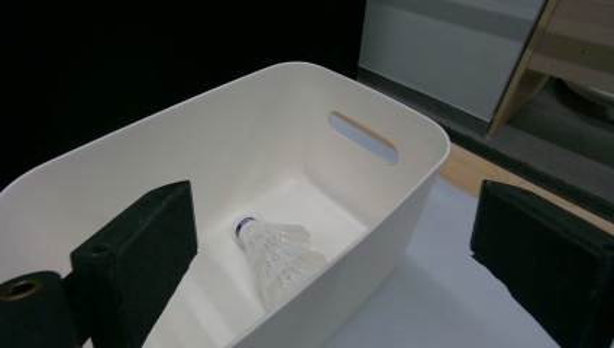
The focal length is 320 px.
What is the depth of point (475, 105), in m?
1.35
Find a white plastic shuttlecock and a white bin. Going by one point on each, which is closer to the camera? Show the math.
White plastic shuttlecock: pixel (287, 263), depth ~ 26.1 cm
White bin: pixel (248, 141), depth ~ 31.8 cm
Compare the depths: 26.1 < 31.8
Closer to the camera: white plastic shuttlecock
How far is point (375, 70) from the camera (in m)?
1.61
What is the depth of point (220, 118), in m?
0.28
